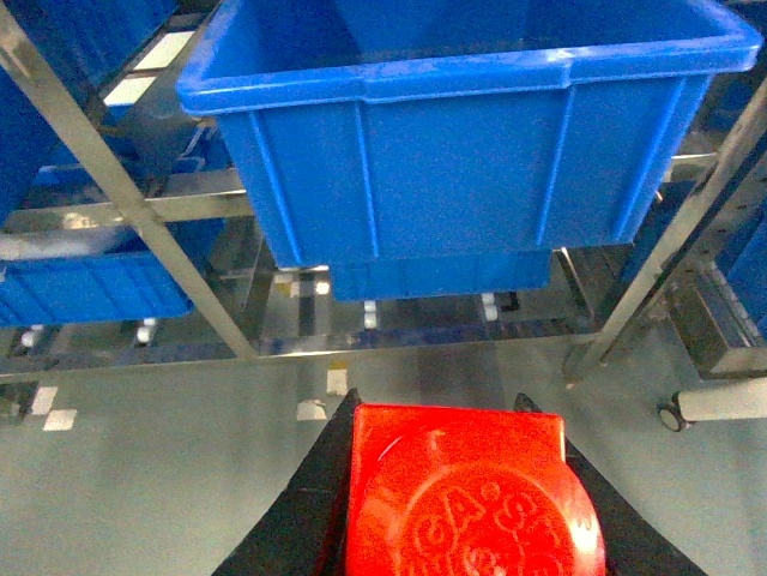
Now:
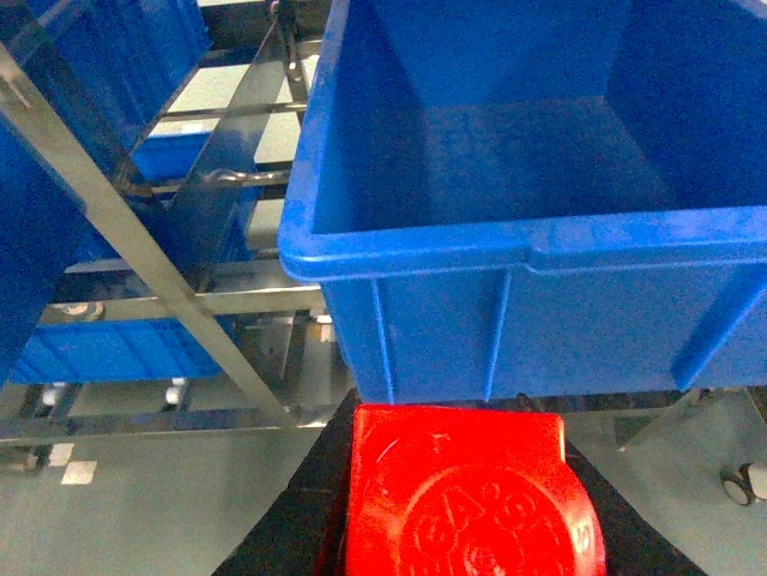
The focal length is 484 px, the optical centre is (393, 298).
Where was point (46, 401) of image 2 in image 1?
[24, 342]
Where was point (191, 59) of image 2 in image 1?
[153, 15]
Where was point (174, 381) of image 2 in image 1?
[145, 321]
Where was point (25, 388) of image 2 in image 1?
[4, 331]
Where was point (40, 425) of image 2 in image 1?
[18, 363]
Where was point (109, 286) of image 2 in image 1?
[69, 196]
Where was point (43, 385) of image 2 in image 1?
[22, 328]
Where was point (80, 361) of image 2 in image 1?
[56, 303]
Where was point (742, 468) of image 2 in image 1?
[673, 397]
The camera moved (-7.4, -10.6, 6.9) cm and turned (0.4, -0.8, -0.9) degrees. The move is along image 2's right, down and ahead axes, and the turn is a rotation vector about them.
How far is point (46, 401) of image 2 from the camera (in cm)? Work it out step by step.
Same point in image 1: (24, 342)
Lens distortion: small
With the camera's turn undone = (24, 342) rotated by (-0.4, 0.8, 0.9) degrees = (34, 339)
Parallax in y = 339 - 401 = -62 px
Pixels from centre = 339 - 298 = 41 px
Depth = (focal length × move down - pixels from centre × move ahead) / parallax = (484 × (-10.6) - 41 × 6.9) / (-62) = (-5130.4 - 282.9) / (-62) = -5413.3 / (-62) = 87.3 cm
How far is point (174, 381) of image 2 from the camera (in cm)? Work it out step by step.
Same point in image 1: (145, 321)
Lens distortion: small
With the camera's turn undone = (145, 321) rotated by (-0.4, 0.8, 0.9) degrees = (153, 320)
Parallax in y = 320 - 381 = -61 px
Pixels from centre = 320 - 298 = 22 px
Depth = (focal length × move down - pixels from centre × move ahead) / parallax = (484 × (-10.6) - 22 × 6.9) / (-61) = (-5130.4 - 151.8) / (-61) = -5282.2 / (-61) = 86.6 cm
